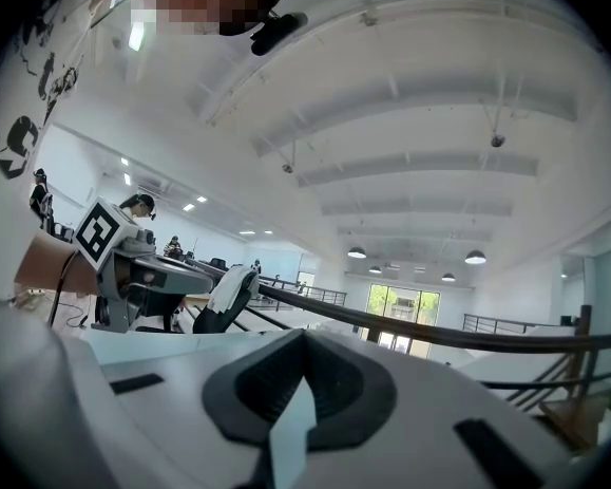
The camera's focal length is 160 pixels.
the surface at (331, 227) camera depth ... 612.1 centimetres
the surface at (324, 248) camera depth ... 576.6 centimetres
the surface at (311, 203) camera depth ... 509.3 centimetres
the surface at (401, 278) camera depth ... 545.8 centimetres
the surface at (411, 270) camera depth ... 540.7 centimetres
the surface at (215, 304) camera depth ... 107.9 centimetres
